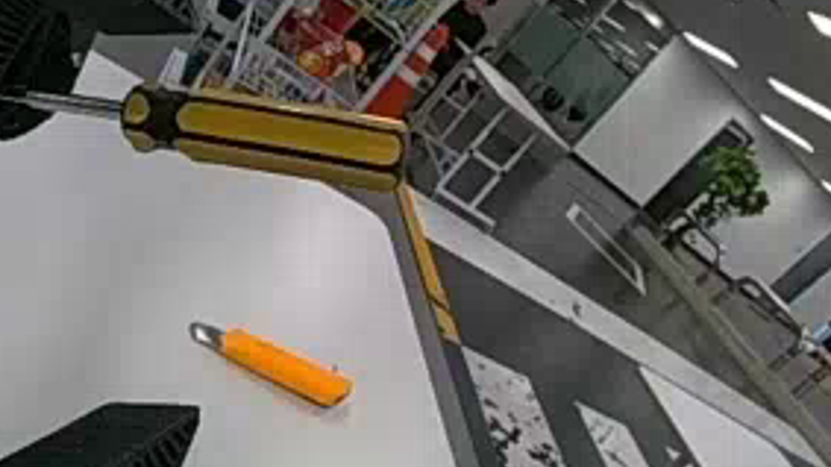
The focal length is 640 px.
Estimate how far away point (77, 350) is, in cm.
44.3
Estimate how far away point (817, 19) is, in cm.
487.2
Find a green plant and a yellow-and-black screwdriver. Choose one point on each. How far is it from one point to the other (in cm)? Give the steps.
Green plant: pixel (735, 195), depth: about 742.5 cm
Yellow-and-black screwdriver: pixel (342, 148), depth: about 17.1 cm
Offset in the image plane: about 352.9 cm
Depth offset = 742.5 - 17.1 = 725.4 cm
Straight-line distance = sqrt(offset in the image plane^2 + depth offset^2) = sqrt(352.9^2 + 725.4^2) = 806.7 cm
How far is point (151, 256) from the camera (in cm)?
57.0
